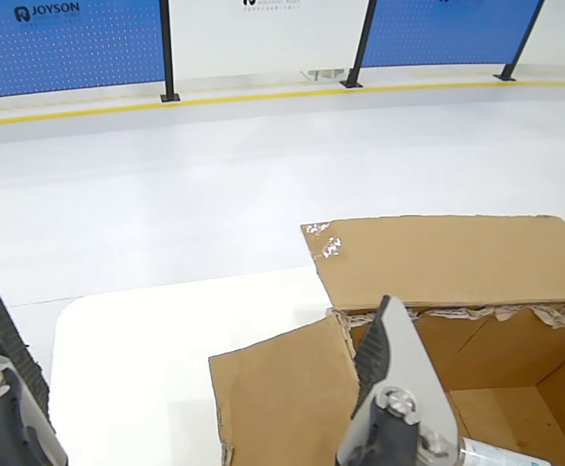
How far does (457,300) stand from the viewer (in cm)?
35.6

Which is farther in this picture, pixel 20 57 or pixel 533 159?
pixel 533 159

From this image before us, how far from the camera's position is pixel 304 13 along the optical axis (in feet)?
9.101

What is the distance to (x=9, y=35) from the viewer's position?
2.112 metres

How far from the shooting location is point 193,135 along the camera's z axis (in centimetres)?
236.2

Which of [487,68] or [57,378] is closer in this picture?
[57,378]

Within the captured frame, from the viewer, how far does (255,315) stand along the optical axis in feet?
1.642

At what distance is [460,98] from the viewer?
325.0 cm

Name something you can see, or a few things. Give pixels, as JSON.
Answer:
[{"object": "box", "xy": [297, 420]}]

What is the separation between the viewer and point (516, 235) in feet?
1.469

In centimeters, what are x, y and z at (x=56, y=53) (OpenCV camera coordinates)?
(-146.9, -121.7, 228.6)

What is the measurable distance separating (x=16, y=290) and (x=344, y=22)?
2791 millimetres

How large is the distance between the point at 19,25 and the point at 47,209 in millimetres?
1370

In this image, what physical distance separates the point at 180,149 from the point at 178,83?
2.718ft

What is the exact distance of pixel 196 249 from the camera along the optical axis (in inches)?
62.46

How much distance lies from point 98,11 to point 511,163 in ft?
8.799

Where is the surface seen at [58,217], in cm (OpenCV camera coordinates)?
(-106.4, -9.1, 161.5)

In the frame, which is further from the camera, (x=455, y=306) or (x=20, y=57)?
(x=20, y=57)
